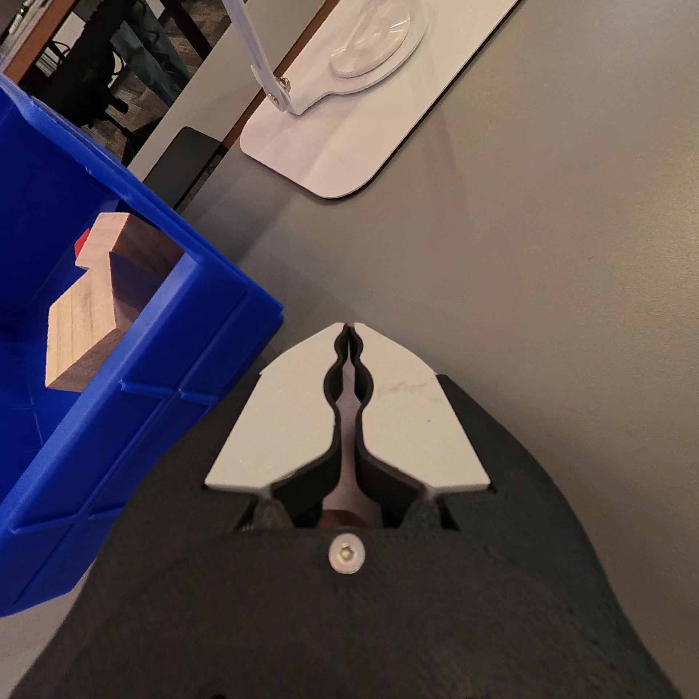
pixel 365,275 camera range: 174 mm
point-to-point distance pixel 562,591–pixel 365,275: 154 mm
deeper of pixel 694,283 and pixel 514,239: Pixel 514,239
